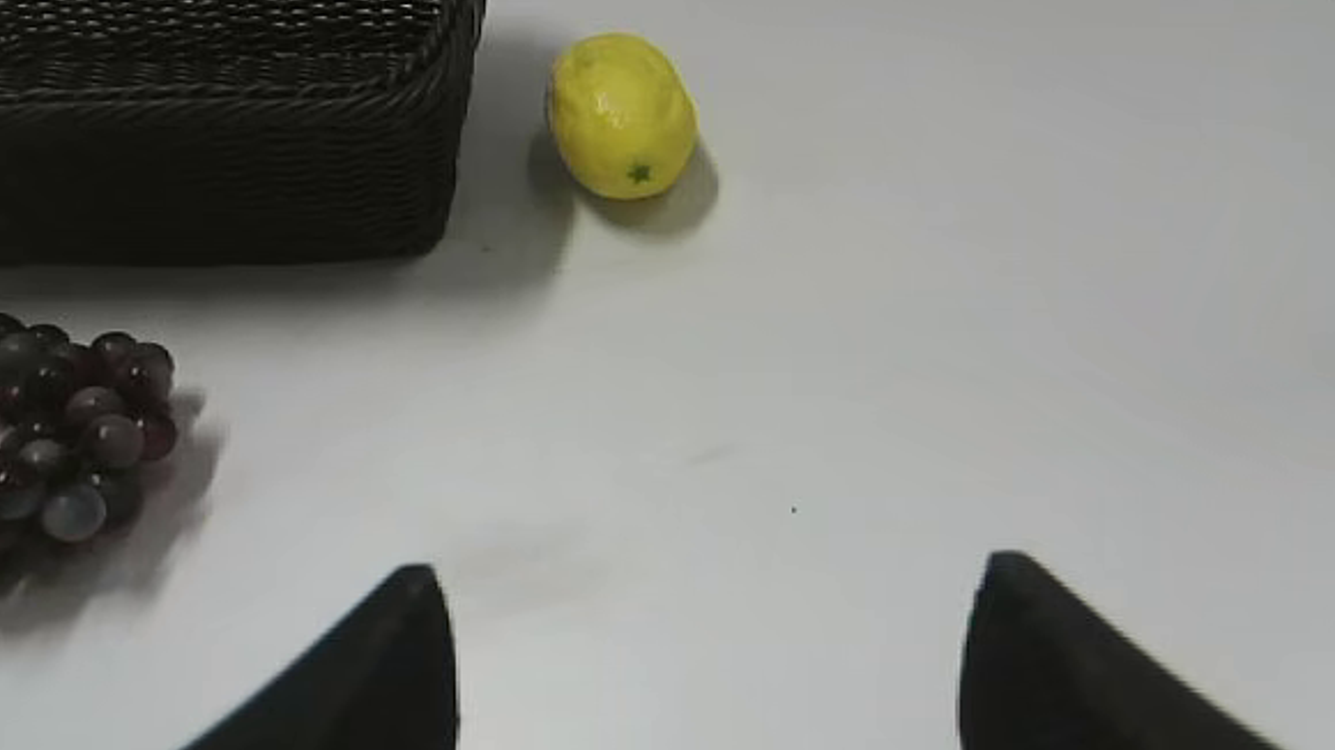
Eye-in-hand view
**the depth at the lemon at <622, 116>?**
approximately 47 centimeters

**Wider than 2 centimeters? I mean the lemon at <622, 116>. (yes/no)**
yes

